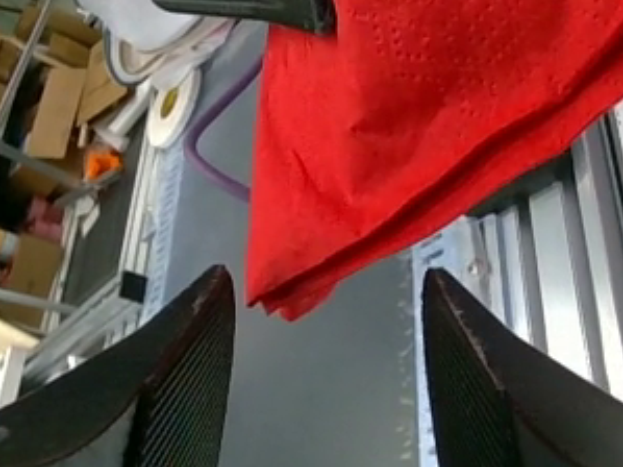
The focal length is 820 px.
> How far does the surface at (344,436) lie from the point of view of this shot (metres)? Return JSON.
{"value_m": 0.48}
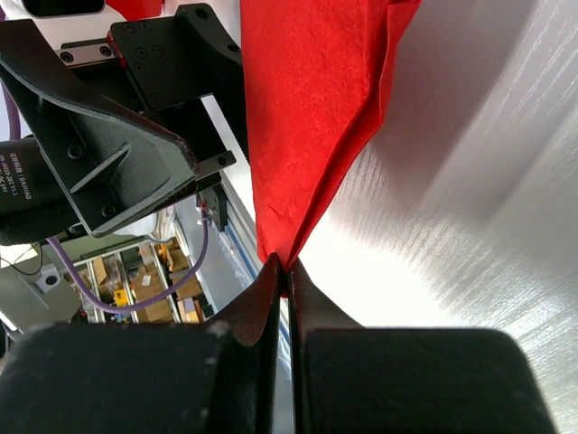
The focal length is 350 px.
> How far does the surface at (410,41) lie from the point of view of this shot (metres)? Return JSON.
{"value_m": 0.11}
